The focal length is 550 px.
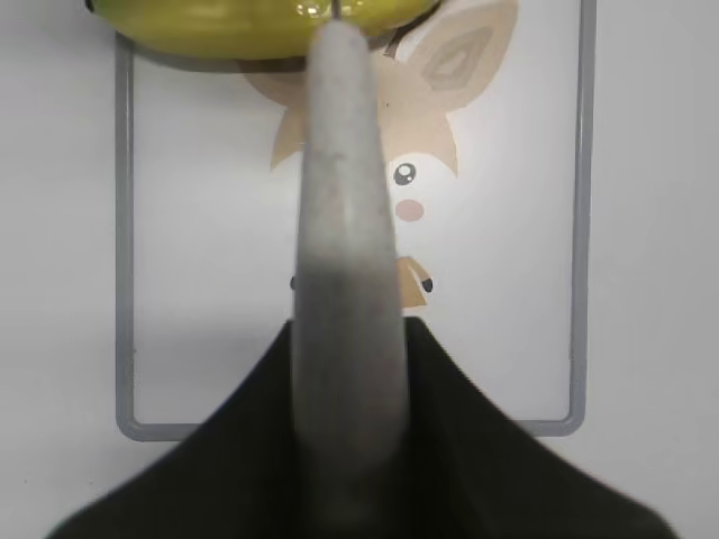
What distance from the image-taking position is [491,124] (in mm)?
263

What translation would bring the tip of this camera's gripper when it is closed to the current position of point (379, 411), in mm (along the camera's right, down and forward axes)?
(4, -1, -39)

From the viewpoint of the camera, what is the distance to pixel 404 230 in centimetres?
26.3

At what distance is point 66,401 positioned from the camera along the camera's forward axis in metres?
0.264

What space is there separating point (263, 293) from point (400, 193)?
0.081 m

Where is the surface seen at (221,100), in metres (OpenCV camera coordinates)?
(-0.065, -0.069, 0.256)

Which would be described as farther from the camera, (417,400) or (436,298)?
(436,298)

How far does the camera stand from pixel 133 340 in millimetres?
260

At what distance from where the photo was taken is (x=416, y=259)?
0.264 meters

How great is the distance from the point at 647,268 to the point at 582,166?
61 millimetres

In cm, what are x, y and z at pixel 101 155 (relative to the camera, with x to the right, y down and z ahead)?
(-12.1, -4.3, 25.8)

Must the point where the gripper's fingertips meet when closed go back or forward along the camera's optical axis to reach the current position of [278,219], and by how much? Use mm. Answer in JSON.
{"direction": "forward", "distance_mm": 139}

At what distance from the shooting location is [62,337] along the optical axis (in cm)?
26.2

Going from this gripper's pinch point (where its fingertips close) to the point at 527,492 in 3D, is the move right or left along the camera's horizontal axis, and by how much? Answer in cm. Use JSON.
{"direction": "right", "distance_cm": 2.0}

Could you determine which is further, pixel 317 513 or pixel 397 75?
pixel 397 75

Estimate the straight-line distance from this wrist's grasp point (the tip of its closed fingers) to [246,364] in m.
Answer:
0.154

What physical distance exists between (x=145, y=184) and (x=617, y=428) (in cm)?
25.9

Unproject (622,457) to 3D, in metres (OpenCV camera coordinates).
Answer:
(0.132, 0.105, 0.280)

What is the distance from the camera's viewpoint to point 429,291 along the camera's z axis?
265 mm

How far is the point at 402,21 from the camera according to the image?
243 mm

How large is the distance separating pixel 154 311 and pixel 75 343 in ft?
0.134

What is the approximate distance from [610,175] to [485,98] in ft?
0.238

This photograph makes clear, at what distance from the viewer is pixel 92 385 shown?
264 mm

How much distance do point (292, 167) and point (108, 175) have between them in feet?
0.281

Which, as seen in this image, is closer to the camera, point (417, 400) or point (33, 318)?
point (417, 400)
